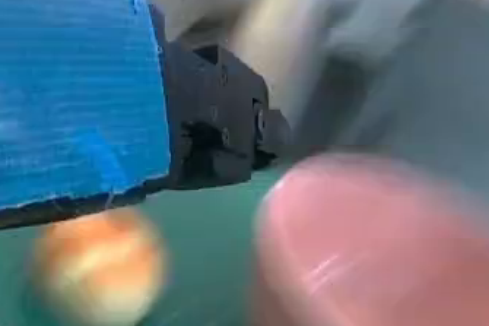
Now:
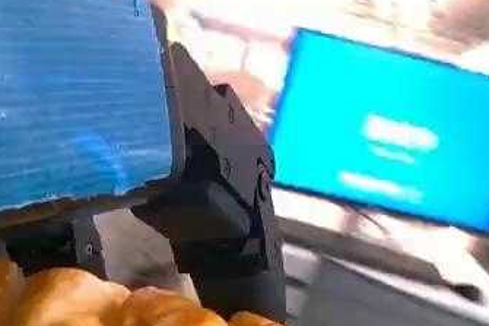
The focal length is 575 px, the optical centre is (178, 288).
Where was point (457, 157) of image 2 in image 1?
out of view
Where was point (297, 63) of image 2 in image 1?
out of view
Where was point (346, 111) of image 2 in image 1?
out of view
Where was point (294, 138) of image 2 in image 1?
out of view
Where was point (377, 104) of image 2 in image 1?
out of view
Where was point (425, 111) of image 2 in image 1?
out of view
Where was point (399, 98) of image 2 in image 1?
out of view
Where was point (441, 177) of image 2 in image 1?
out of view
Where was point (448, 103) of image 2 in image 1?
out of view
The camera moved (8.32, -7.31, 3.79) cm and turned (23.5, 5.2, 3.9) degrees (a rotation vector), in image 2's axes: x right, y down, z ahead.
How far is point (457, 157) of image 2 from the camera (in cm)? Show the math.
Same point in image 1: out of view, so can't triangulate
Depth ≈ 107.2 cm
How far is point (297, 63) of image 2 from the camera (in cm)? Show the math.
Same point in image 1: out of view, so can't triangulate
Depth ≈ 102.0 cm
